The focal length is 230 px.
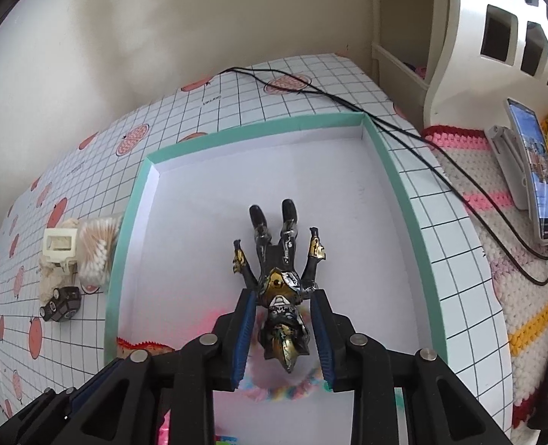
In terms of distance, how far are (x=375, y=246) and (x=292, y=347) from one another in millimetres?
97

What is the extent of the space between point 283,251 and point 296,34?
44.7 centimetres

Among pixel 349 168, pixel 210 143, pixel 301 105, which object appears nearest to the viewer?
pixel 349 168

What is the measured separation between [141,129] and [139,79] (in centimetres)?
17.8

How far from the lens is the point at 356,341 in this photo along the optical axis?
7.5 cm

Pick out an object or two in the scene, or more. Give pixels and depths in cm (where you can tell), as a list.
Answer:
- pastel bracelet (277, 390)
- teal-rimmed white box (391, 179): 16.4 cm
- black cable (353, 107)
- phone (535, 171)

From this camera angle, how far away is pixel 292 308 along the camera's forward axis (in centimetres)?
11.8

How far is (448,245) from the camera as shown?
0.489ft

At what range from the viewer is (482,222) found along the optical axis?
0.152m

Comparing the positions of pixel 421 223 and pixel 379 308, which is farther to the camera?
pixel 421 223

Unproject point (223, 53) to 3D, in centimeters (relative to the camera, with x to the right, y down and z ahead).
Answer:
(-10.5, -34.3, 37.5)

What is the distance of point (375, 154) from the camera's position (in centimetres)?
18.7

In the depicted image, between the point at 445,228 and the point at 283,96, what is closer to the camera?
the point at 445,228

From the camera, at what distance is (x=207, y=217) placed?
199 millimetres

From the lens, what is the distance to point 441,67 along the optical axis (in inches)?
5.73

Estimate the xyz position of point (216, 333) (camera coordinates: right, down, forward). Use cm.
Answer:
(-2.3, 4.4, 8.5)

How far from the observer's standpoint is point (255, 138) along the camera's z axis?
0.721 feet

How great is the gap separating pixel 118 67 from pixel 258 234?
50.9 cm
